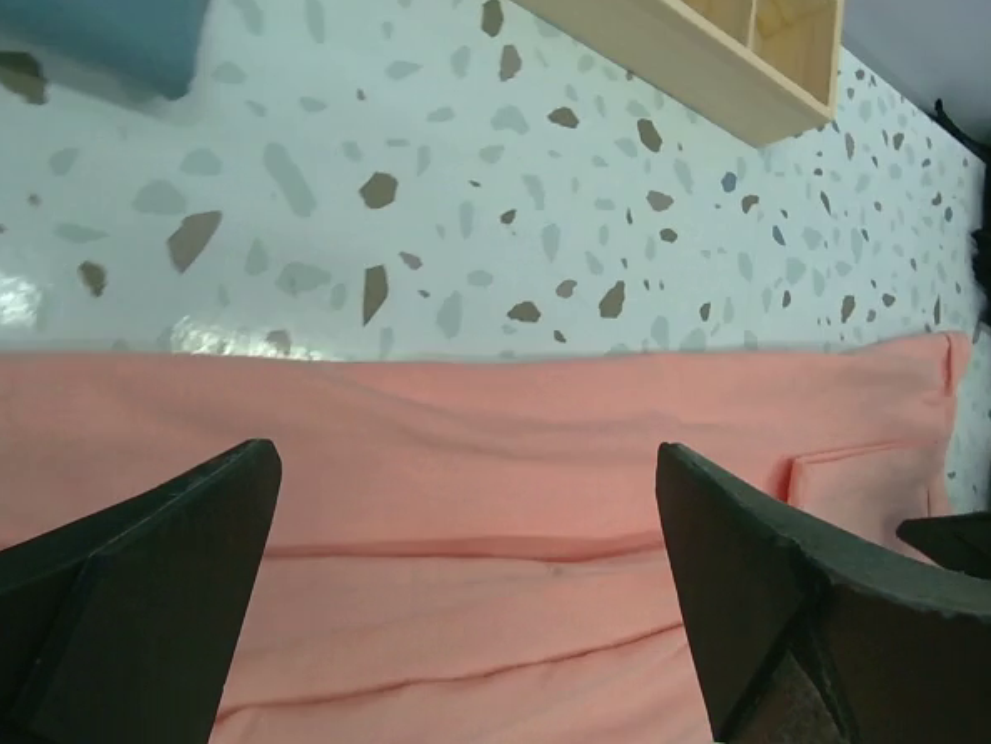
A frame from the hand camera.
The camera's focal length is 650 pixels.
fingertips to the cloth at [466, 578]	16.9 cm
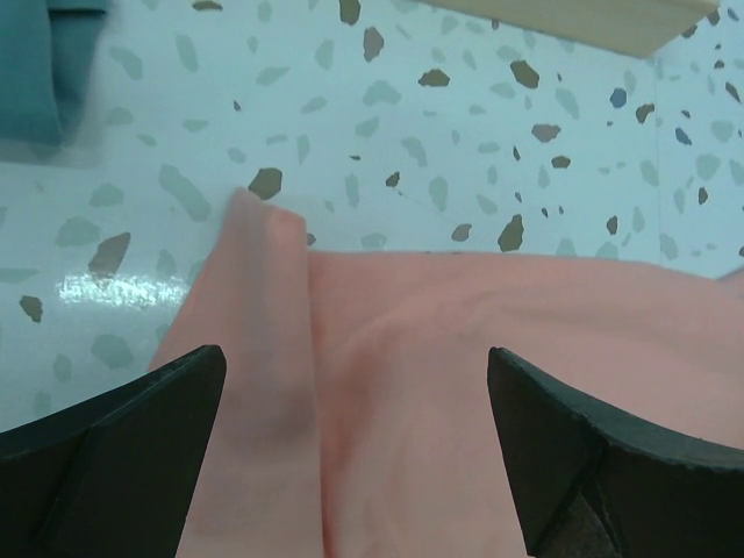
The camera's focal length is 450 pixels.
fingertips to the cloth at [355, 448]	9.6 cm
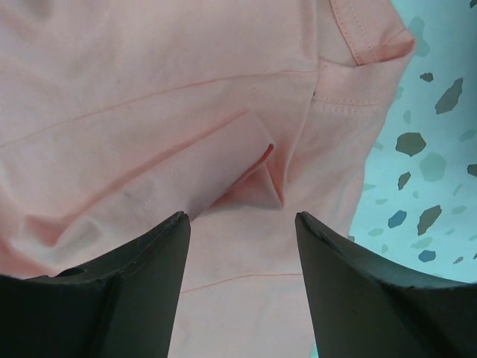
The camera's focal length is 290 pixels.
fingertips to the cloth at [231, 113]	6.1 cm
